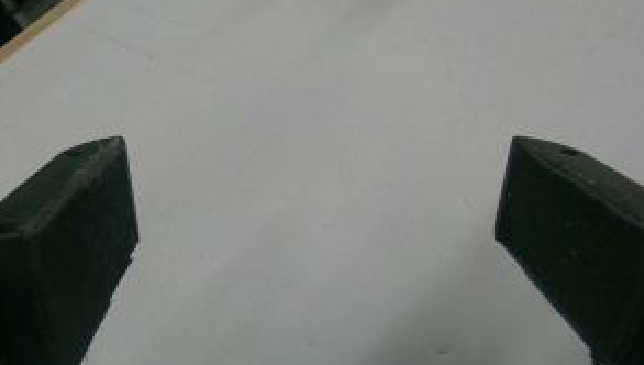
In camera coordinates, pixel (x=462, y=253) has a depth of 13.9 centimeters.
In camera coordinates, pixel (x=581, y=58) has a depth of 17.2 centimeters.
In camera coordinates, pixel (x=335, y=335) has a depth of 13.5 centimeters.
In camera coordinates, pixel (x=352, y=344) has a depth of 13.1 centimeters.
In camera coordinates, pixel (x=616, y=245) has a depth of 7.6 centimeters.
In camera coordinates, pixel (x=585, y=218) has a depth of 8.2 centimeters.
